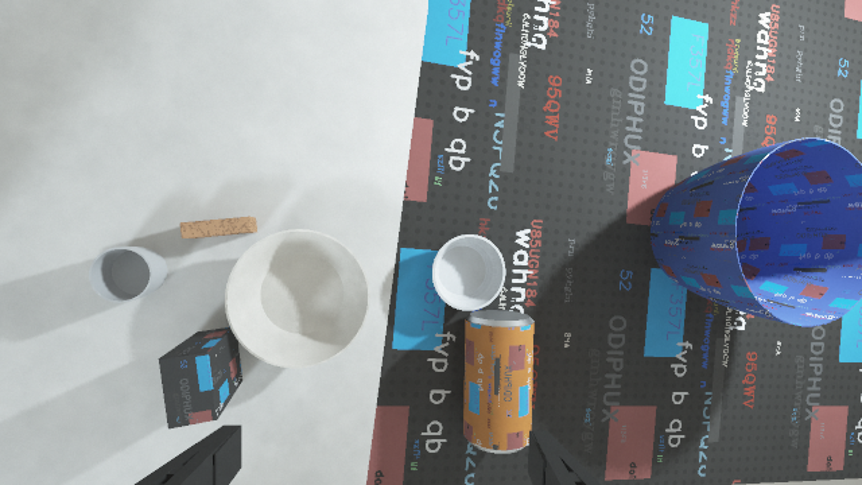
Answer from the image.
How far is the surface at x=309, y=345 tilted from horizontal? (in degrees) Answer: 57
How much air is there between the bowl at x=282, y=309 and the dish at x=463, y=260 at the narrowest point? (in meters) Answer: 0.06
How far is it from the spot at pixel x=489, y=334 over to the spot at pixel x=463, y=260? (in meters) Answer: 0.08
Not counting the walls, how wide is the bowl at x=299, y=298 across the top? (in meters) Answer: 0.12
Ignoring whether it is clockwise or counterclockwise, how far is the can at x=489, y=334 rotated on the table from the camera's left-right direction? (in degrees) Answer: 89
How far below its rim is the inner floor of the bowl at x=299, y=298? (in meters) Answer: 0.03
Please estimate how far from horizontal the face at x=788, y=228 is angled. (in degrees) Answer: 79
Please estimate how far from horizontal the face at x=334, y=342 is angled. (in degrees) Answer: 58
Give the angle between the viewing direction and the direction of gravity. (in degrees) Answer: 12
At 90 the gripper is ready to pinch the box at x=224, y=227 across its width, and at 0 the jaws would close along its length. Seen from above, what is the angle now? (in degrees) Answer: 7
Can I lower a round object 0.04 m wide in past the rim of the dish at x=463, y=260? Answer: Yep.
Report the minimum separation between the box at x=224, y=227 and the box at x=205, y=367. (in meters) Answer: 0.08
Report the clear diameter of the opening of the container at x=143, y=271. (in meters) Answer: 0.04
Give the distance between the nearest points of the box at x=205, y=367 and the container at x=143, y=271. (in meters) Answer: 0.05
